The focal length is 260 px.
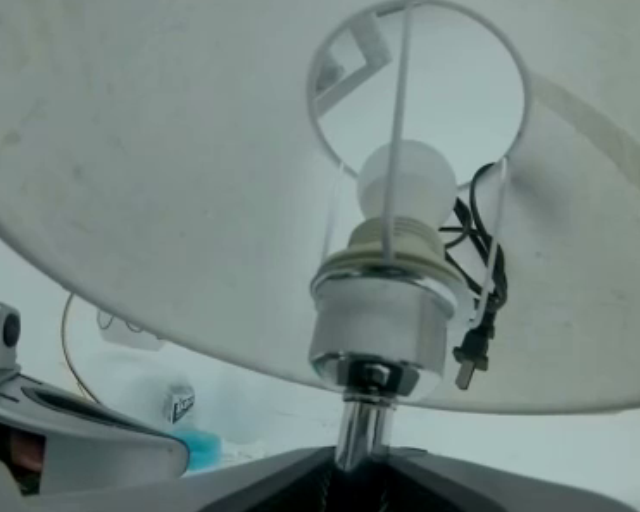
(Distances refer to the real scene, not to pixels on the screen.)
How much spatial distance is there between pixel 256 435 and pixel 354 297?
61.0 cm

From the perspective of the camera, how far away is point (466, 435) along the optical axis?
0.30 metres

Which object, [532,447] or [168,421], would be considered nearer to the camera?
[532,447]

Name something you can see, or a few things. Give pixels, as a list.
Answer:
- white bulb (404, 181)

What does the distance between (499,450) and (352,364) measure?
0.40 meters

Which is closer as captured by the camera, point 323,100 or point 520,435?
point 520,435

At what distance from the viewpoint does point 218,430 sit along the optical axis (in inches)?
22.66

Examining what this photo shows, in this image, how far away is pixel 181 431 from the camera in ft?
1.63

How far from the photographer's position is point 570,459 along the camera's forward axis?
0.20 m

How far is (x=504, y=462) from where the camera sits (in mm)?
254

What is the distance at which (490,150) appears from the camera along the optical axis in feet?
1.59

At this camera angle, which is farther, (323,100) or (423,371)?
(323,100)

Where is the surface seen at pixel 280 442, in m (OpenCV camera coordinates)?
(-0.100, 0.403, 0.481)

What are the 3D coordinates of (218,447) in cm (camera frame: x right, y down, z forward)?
(-25.3, 42.7, 48.6)

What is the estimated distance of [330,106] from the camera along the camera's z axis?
2.805 feet

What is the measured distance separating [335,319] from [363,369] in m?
0.02

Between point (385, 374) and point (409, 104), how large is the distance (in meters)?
0.78

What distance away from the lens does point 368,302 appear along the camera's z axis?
0.09 meters
